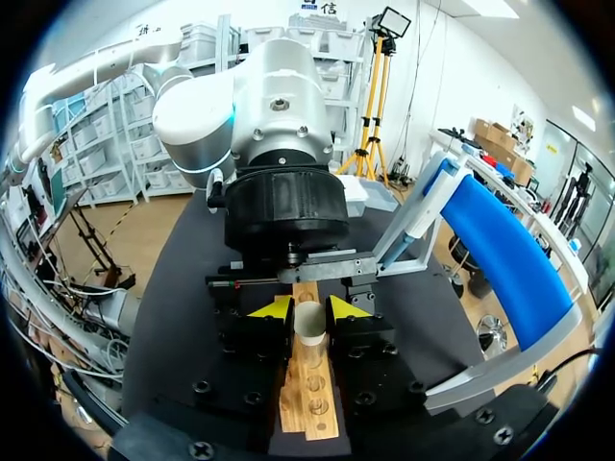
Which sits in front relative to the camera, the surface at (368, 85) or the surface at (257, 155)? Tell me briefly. Going with the surface at (257, 155).
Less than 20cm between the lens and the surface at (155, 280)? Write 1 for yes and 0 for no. 0
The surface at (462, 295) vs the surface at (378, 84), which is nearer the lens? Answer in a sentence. That's the surface at (462, 295).
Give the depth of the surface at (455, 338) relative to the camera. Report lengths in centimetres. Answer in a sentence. That's 27.4cm.
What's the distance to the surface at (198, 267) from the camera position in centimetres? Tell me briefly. Around 38.7cm.
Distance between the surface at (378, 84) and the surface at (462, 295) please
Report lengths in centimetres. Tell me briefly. 215.7cm
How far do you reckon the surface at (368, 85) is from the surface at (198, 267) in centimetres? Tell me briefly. roughly 172.7cm
